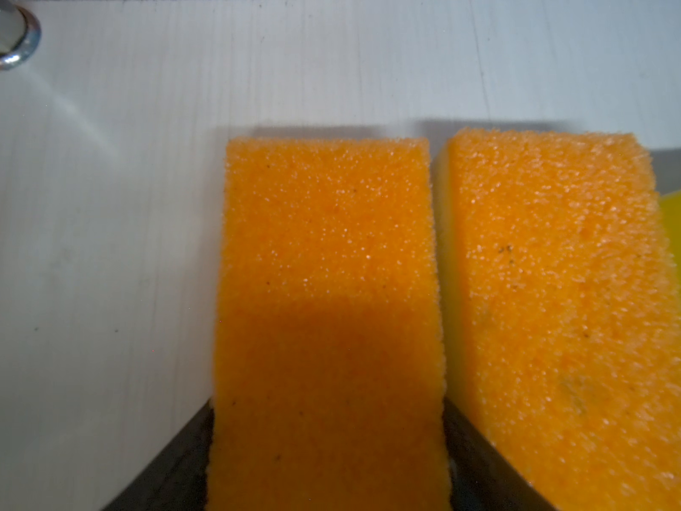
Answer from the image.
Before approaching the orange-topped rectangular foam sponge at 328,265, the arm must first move 1 mm to the right and 43 mm up.
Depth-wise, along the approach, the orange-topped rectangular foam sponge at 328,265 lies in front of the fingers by 18 mm.
